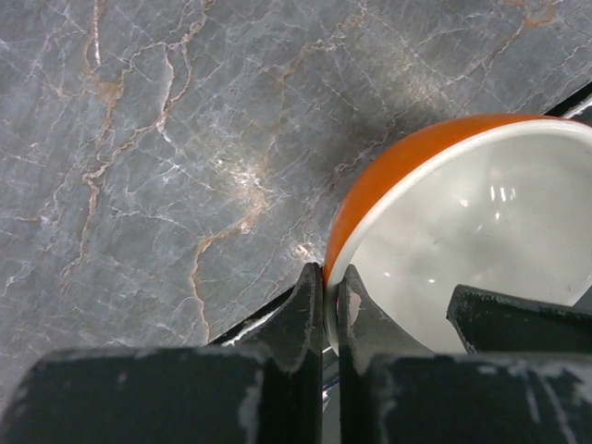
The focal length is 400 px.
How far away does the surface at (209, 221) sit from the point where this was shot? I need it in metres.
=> 0.219 m
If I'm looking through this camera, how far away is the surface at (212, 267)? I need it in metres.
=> 0.227 m
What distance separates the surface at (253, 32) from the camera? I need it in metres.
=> 0.190 m
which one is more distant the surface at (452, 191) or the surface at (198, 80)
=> The surface at (198, 80)
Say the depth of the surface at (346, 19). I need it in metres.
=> 0.185 m
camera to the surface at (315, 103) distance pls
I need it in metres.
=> 0.197 m
